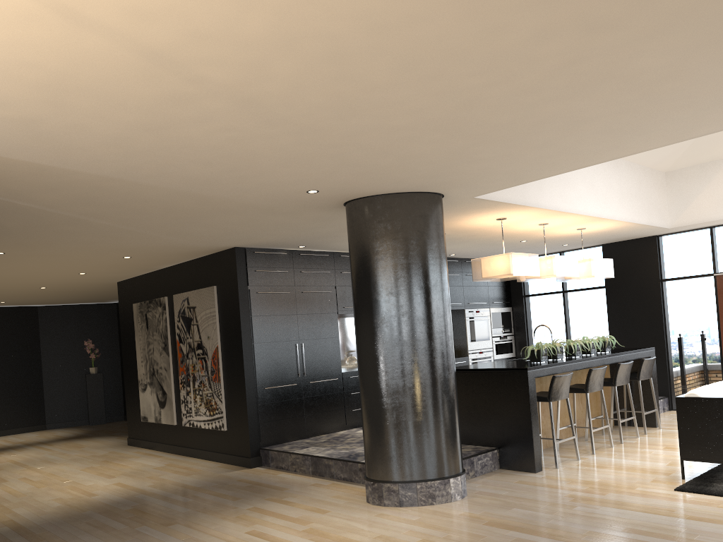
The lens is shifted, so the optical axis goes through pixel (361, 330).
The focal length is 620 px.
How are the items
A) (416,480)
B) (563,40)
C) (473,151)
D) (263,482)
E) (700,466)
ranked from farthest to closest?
(263,482) > (700,466) > (416,480) > (473,151) > (563,40)

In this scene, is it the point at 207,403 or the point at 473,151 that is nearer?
the point at 473,151

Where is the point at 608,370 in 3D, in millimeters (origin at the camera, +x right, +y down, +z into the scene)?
(3460, 552, 8713)

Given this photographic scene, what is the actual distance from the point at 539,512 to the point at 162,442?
6319 mm

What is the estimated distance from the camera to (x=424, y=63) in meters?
2.86

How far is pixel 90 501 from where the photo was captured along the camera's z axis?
258 inches

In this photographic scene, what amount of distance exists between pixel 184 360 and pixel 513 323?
6.09m

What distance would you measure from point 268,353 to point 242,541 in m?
3.38

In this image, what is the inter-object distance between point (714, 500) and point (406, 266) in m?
3.11

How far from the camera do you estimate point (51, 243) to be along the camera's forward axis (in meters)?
6.54

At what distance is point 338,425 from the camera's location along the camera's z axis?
28.2 feet

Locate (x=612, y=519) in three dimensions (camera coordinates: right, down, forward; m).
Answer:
(1.88, 1.41, 4.66)

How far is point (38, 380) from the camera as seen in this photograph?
13630 mm

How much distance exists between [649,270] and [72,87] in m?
9.07

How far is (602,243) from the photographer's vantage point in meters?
10.3

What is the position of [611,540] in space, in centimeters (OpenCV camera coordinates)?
(169, 142, 423)

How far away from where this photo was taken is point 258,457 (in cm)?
770

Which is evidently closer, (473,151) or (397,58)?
(397,58)

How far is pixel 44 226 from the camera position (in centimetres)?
573

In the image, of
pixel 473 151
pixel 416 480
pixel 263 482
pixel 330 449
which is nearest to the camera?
pixel 473 151

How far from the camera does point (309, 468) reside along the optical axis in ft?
23.1

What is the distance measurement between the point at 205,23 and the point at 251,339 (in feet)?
18.4

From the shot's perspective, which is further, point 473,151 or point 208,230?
point 208,230
